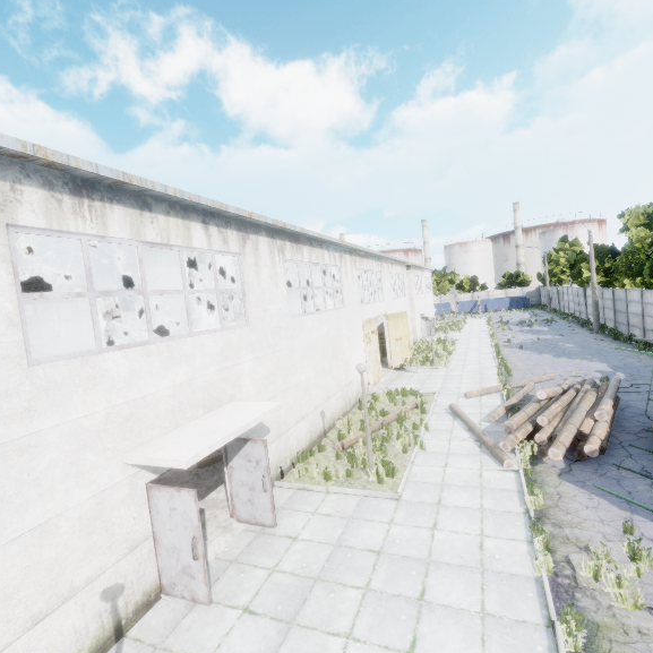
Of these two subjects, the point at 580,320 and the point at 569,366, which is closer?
the point at 569,366

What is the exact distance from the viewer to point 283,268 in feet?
41.0

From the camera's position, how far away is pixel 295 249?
1345 centimetres

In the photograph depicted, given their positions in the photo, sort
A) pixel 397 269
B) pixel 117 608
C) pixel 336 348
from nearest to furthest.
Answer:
pixel 117 608 → pixel 336 348 → pixel 397 269

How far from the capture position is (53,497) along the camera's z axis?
5.62 meters

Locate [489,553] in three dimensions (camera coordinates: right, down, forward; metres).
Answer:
(3.28, 4.56, 7.30)

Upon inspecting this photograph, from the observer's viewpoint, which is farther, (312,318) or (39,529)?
(312,318)

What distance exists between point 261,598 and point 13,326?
6273mm

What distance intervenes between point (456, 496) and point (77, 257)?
18.2 meters

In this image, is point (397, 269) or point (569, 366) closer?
point (569, 366)

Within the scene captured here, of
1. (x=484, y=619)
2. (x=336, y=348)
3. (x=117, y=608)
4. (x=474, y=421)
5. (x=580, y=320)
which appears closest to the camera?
(x=484, y=619)

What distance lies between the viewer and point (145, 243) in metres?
7.48

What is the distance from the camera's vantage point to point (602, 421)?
37.1 ft

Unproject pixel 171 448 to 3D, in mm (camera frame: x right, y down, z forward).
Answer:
(-2800, 2204, 6659)

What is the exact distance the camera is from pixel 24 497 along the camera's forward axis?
5.28 metres

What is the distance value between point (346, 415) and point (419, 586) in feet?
33.2

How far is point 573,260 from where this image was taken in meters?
52.7

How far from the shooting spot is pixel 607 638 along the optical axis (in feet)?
17.6

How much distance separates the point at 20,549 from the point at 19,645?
126 cm

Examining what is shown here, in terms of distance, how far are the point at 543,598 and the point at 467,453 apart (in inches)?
222

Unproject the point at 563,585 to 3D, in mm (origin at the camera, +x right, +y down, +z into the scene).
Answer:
(4147, 4534, 6356)

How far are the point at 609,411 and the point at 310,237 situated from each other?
12.0m

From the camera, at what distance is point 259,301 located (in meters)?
11.0
